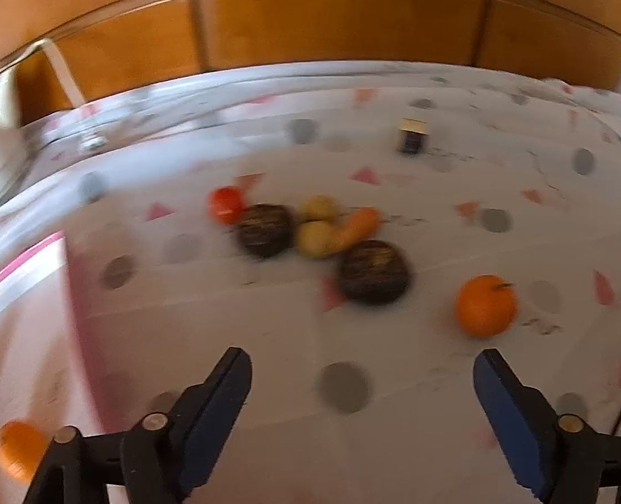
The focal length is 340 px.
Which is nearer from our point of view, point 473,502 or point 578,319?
point 473,502

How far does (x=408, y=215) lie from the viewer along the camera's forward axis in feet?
0.881

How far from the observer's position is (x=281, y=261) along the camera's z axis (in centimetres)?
24.1

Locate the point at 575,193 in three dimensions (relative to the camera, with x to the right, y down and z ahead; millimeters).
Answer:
(278, -65, 280)

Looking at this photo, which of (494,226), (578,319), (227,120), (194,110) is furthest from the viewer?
(194,110)

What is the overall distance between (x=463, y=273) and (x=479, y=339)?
0.053 meters

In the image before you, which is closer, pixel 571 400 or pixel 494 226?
pixel 571 400

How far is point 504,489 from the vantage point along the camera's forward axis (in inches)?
5.16

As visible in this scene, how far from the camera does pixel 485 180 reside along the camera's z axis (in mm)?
295

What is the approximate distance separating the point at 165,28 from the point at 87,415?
1.409 ft

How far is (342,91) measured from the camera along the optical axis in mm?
330

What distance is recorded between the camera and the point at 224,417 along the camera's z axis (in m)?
0.090

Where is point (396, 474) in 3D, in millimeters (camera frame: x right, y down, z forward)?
(41, 116, 147)

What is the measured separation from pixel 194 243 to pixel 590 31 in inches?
26.91

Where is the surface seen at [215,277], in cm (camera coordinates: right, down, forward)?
(-6.7, 1.7, 23.3)

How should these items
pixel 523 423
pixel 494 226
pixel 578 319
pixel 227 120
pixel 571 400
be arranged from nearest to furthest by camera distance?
pixel 523 423, pixel 571 400, pixel 578 319, pixel 494 226, pixel 227 120

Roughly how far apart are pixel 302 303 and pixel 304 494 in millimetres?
118

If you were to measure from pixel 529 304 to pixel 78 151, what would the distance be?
514mm

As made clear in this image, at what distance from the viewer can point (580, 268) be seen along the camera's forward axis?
224mm

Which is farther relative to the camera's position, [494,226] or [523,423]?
[494,226]

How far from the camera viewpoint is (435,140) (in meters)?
0.333

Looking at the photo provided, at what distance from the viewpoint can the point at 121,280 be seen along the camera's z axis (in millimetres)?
231

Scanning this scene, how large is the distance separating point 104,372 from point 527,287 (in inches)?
11.99
